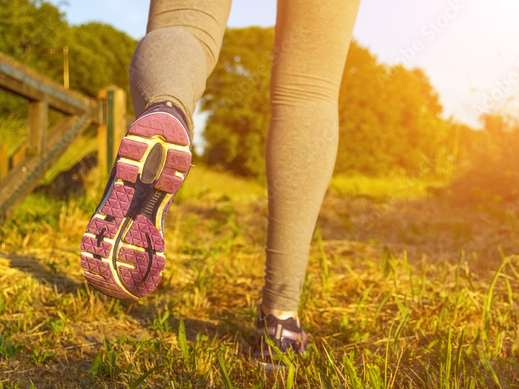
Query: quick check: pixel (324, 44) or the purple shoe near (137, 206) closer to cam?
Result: purple shoe near (137, 206)
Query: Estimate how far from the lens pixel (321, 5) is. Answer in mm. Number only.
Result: 1104
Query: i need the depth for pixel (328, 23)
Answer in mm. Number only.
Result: 1108
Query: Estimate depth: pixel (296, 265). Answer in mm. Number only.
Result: 1116
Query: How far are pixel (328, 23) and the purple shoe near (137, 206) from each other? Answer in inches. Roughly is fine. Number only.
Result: 17
